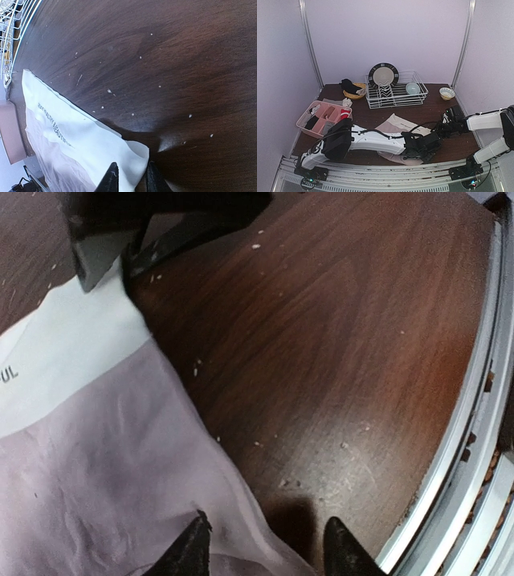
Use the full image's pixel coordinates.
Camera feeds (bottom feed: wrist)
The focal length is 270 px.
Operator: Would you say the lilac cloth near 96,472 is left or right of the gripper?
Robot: Left
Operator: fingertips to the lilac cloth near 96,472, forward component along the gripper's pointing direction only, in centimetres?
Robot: ~1.6 centimetres
